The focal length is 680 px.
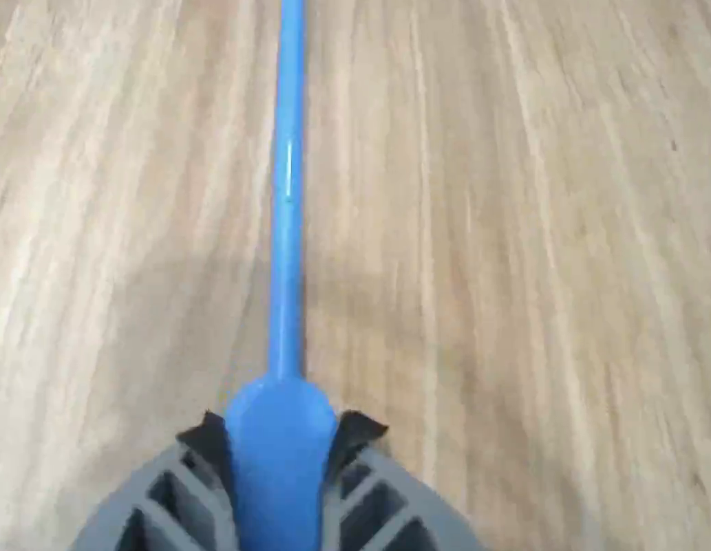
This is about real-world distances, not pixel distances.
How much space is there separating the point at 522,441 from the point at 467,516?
1.9 centimetres

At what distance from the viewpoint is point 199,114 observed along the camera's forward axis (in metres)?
0.16

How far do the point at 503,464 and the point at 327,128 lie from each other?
0.290 feet

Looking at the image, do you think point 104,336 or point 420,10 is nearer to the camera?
point 104,336

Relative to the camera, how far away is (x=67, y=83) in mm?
160

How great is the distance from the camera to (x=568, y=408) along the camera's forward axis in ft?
0.45

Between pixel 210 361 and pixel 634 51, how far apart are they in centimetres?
15.7

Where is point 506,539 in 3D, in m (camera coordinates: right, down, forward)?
(0.028, 0.048, 0.122)

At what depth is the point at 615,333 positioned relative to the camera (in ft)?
0.49

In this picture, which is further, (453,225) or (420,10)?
(420,10)

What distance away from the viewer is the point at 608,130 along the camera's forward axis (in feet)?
0.59

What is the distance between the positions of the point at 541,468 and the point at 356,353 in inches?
1.65

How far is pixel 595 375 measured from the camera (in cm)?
14.3

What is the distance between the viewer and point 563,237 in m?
0.16

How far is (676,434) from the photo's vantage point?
139 mm

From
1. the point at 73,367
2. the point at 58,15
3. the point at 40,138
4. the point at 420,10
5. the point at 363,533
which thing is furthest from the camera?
the point at 420,10

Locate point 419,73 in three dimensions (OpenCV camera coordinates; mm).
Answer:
(18, -54, 181)

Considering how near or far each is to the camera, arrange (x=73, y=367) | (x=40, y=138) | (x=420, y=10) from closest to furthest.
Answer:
(x=73, y=367) < (x=40, y=138) < (x=420, y=10)

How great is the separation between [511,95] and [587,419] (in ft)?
0.29

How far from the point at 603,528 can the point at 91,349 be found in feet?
0.34

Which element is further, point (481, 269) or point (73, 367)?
point (481, 269)

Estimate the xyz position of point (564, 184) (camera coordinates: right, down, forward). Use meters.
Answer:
(0.052, -0.023, 0.168)

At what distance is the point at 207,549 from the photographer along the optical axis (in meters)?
0.09
